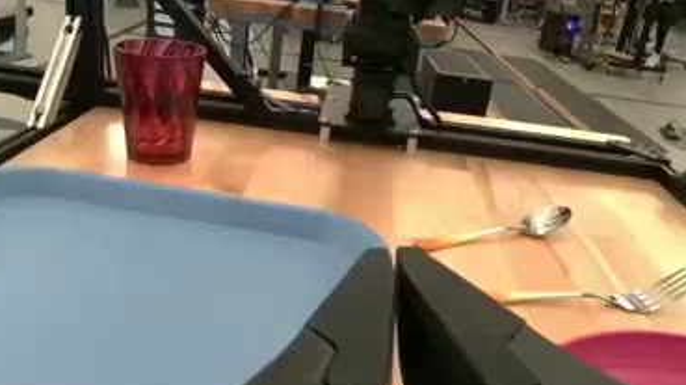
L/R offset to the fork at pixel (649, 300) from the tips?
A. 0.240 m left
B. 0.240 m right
B
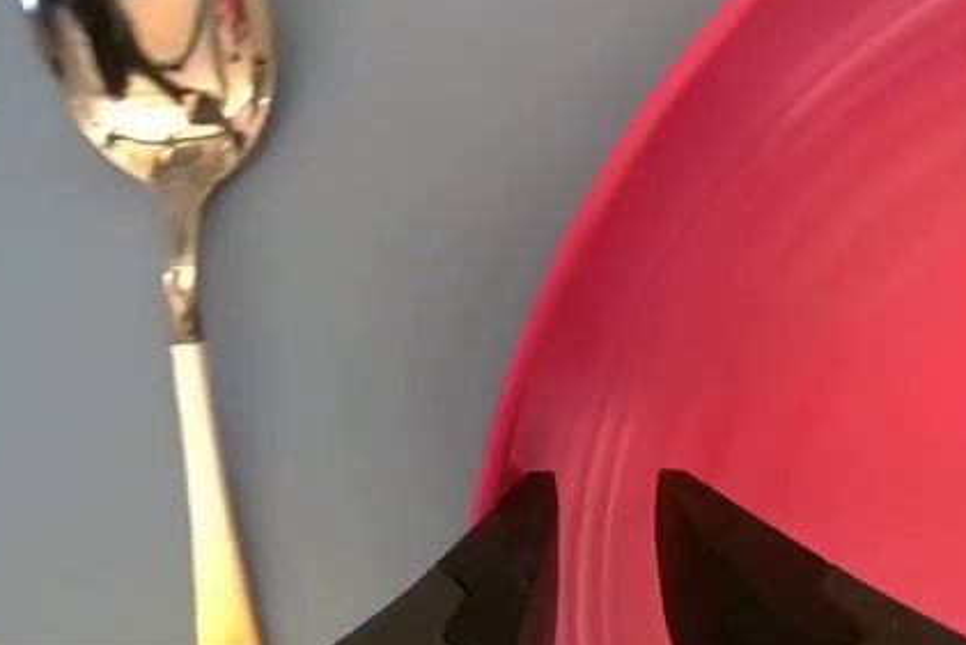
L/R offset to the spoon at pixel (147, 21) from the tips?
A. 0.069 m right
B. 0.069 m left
B
